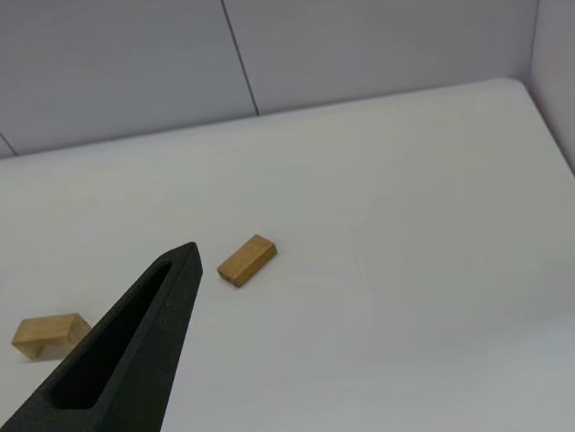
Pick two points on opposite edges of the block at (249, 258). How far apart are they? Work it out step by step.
True size ≈ 6.1 cm
Endpoints: (226, 280), (269, 240)
Size in the image = √((269 - 226)² + (280 - 240)²) = 59 px
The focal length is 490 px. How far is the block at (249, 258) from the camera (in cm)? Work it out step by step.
Distance = focal length · true size / size in the image = 490 · 6.1 / 59 = 50.7 cm
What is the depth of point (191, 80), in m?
0.64
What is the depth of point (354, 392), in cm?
40.6
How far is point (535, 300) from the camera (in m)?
0.44
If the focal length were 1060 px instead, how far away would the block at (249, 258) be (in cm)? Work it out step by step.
Distance = focal length · true size / size in the image = 1060 · 6.1 / 59 = 109.6 cm
